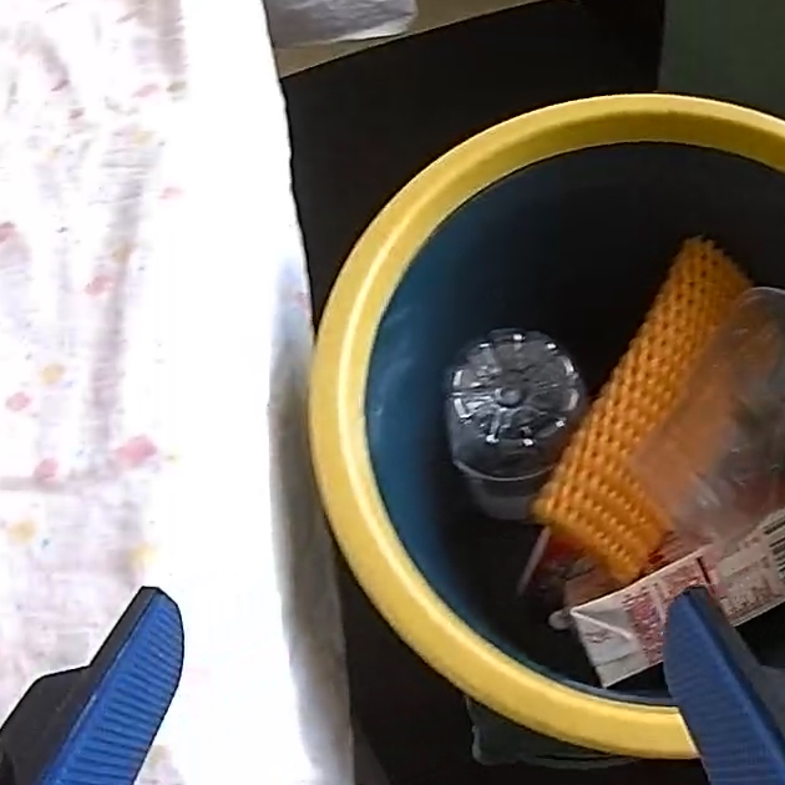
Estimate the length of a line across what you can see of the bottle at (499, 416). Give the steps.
Physical span ≈ 5.3 cm
Opposite edges: (444, 391), (563, 447)
Span in the image = √((563 - 444)² + (447 - 391)²) = 132 px
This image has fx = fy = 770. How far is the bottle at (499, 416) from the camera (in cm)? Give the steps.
Depth = focal length × physical span / span in the image = 770 × 5.3 / 132 = 30.9 cm
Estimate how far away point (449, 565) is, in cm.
32.1
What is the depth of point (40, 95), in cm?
26.6
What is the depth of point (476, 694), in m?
0.20
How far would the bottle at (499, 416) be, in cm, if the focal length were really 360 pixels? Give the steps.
Depth = focal length × physical span / span in the image = 360 × 5.3 / 132 = 14.5 cm
